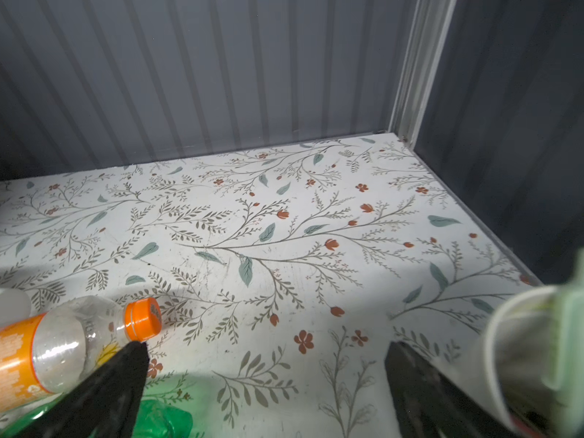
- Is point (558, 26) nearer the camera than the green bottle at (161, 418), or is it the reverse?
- Looks like the green bottle at (161, 418).
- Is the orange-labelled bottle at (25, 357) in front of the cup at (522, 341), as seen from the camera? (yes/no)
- No.
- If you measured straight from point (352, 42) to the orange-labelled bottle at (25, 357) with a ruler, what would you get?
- Approximately 50.8 centimeters.
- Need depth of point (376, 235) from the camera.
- It's 28.7 centimeters away.
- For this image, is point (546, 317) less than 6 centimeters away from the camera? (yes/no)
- No.
